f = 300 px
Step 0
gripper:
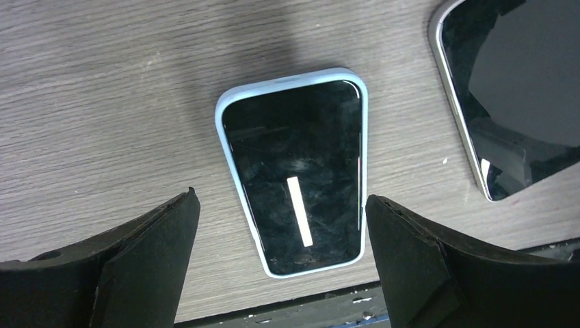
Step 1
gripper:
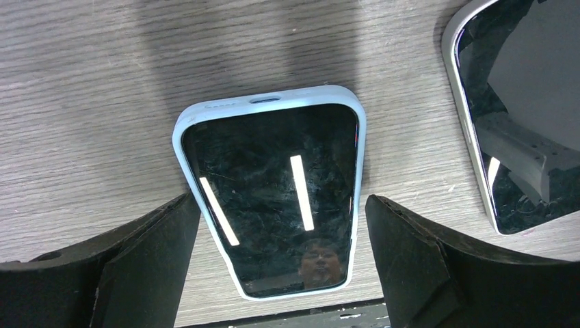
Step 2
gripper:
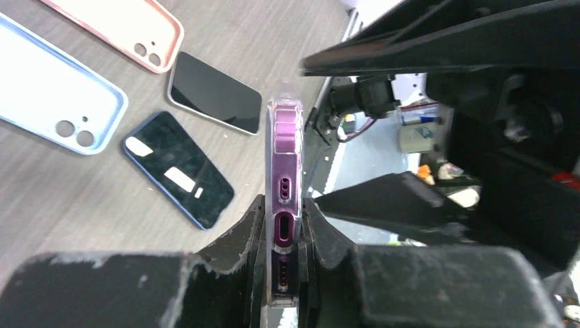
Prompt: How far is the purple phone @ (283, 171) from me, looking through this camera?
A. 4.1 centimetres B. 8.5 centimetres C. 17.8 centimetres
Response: B.

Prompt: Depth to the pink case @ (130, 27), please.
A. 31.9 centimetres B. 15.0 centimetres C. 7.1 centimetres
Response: A.

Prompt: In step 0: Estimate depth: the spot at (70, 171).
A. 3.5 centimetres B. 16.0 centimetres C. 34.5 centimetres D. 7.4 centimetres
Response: B.

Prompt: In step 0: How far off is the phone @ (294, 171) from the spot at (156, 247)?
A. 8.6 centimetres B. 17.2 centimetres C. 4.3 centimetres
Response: A.

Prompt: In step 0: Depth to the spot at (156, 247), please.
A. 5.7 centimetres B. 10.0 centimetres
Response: B.

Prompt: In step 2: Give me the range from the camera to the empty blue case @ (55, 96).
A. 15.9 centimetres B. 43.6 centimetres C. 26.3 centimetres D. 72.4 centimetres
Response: C.

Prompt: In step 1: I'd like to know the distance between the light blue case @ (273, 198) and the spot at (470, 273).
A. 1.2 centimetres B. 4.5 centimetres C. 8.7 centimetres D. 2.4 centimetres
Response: C.

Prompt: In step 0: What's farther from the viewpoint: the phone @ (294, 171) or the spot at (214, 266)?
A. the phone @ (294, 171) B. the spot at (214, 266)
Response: B.

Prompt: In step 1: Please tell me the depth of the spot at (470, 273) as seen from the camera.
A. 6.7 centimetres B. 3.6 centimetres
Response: A.

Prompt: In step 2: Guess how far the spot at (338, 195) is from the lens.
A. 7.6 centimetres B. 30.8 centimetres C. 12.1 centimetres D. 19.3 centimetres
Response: D.

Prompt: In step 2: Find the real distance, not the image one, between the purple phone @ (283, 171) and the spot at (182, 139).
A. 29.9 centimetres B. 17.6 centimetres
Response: A.

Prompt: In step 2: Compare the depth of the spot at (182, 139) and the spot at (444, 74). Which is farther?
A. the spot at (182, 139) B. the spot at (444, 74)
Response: A.

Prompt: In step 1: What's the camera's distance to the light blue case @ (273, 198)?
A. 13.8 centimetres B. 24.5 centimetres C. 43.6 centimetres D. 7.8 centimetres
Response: A.

